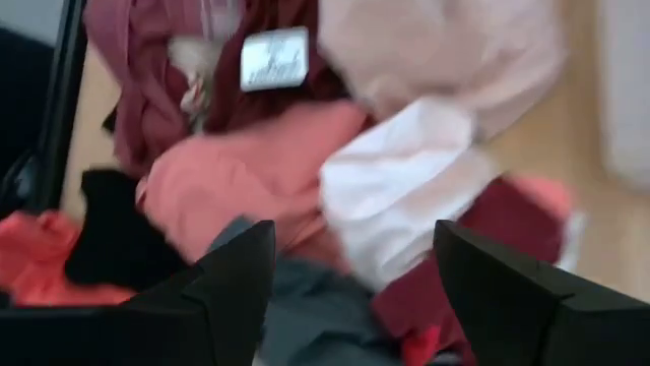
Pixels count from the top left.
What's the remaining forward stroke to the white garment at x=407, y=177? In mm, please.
97
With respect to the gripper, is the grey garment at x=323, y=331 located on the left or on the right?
left
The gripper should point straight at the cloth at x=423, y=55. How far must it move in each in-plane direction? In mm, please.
right by 63 and up by 59
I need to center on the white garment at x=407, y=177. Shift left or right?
right
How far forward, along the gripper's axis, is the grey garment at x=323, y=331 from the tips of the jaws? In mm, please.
45
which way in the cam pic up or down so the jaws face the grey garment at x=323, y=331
down
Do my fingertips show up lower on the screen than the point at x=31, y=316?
no
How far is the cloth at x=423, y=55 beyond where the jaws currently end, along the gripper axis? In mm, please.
170
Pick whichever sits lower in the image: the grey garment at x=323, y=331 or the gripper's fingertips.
the grey garment at x=323, y=331
